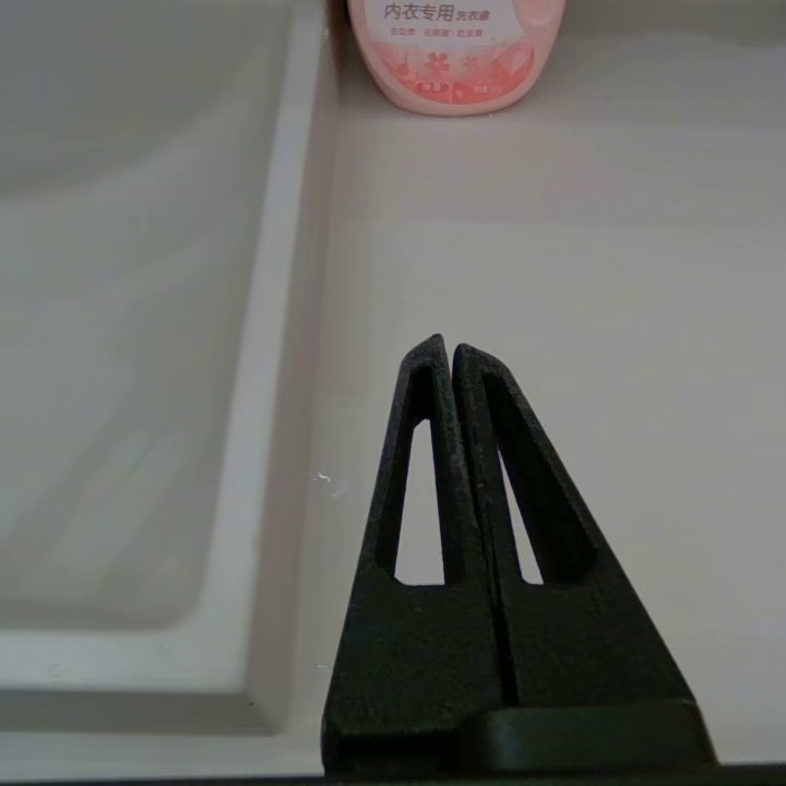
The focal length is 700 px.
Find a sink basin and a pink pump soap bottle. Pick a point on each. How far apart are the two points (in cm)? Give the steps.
Sink basin: at (6, 481), depth ≈ 33.0 cm
Pink pump soap bottle: at (457, 52), depth ≈ 35.1 cm
Difference across the image ≈ 30.3 cm
Depth difference = 35.1 − 33.0 = 2.1 cm
Straight-line distance = √(difference across the image² + depth difference²) = √(30.3² + 2.1²) = 30.4 cm
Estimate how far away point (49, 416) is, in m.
0.34
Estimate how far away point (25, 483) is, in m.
0.33
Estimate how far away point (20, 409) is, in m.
0.35
